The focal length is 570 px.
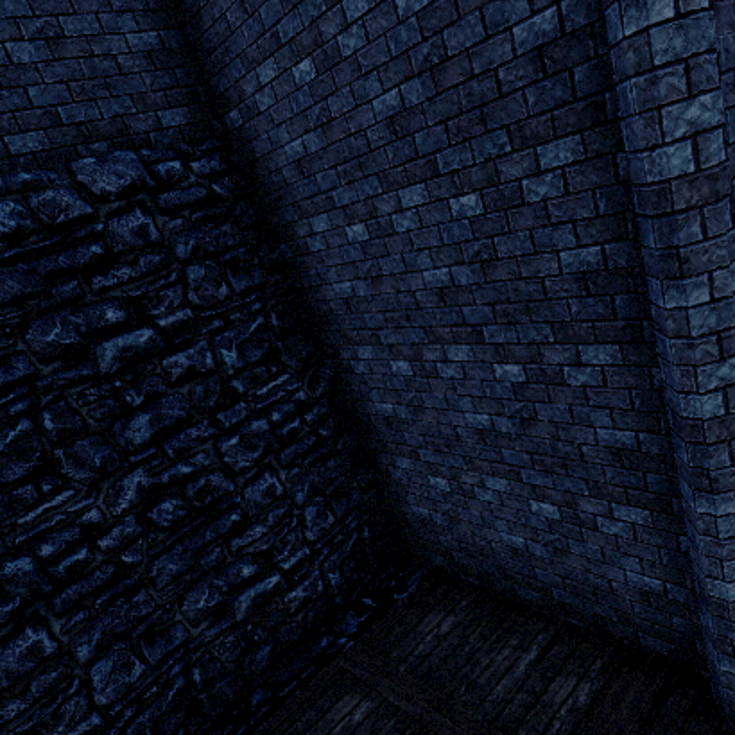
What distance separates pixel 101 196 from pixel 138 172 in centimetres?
47

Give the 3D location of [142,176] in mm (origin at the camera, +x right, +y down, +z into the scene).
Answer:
(-2252, -1918, 6165)

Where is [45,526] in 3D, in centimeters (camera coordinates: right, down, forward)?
(-288, 145, 537)

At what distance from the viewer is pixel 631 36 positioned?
2973 mm

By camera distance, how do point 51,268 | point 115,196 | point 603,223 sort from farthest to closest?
point 115,196 → point 51,268 → point 603,223

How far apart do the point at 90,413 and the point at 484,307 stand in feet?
12.7

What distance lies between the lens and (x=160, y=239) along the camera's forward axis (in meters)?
6.23

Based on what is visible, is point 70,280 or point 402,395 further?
point 402,395

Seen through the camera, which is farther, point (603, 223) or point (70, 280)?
point (70, 280)

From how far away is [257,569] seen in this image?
21.4 ft

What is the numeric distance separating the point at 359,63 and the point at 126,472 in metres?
4.38

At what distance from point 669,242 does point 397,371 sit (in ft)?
11.6

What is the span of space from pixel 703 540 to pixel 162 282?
5494 millimetres

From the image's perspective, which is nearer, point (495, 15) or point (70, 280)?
point (495, 15)

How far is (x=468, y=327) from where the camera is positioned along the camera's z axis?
526cm

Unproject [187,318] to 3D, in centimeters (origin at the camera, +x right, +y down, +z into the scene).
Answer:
(-189, -50, 633)

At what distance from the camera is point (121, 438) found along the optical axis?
230 inches

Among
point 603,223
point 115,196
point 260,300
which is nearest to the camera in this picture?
point 603,223

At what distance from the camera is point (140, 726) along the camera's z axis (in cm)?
570

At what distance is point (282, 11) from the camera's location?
17.8 feet

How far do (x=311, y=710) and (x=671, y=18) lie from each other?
21.9 feet

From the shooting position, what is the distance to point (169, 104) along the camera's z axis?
6.60m

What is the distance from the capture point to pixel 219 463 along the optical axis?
6330 mm
